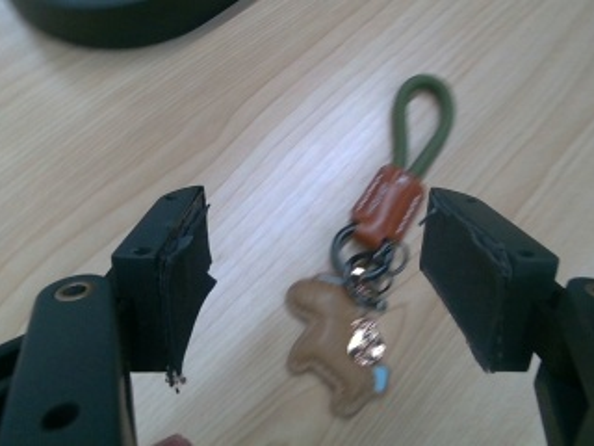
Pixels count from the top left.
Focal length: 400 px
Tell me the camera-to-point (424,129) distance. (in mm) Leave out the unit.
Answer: 213
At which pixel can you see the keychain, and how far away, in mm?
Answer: (368,279), 176 mm
